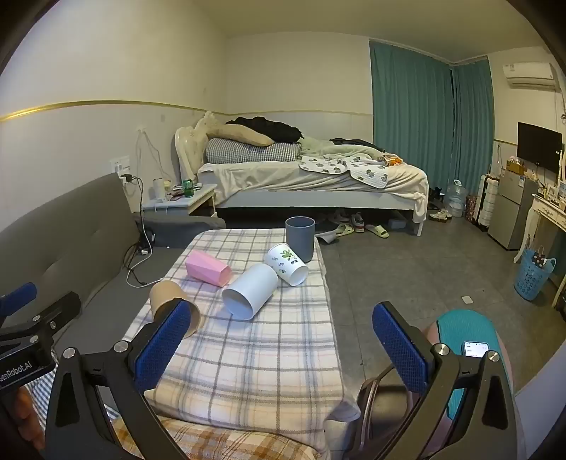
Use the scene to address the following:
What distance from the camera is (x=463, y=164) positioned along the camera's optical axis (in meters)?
2.506

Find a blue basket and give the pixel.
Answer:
(532, 276)

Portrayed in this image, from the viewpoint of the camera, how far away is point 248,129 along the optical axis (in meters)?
1.774

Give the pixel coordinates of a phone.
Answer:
(476, 349)

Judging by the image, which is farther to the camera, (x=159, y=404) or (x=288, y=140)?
(x=288, y=140)

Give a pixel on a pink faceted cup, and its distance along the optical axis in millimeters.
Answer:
[209,271], 452 millimeters

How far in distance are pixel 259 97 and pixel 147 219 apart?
2.504 meters

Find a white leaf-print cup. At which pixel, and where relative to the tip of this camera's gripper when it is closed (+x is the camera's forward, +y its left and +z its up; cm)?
(287,264), offset (32.6, -0.8, -1.9)

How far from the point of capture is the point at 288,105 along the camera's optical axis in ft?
8.727

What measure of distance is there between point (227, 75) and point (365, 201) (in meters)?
2.686

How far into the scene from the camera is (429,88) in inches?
88.62

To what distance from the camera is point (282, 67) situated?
240.6 centimetres

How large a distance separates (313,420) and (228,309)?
265mm

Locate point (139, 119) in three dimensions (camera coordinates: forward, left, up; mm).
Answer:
(1066, 958, 787)

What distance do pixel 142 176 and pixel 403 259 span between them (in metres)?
1.927

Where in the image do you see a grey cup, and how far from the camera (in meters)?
(300, 238), 0.511 meters

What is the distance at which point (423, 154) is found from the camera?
108.50 inches

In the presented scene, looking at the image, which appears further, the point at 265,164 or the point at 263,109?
the point at 263,109

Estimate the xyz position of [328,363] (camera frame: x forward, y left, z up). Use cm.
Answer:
(29.0, -7.0, -19.3)

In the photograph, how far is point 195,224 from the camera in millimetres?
1007

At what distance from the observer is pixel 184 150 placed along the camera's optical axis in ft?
5.088

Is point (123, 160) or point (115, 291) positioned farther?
point (123, 160)
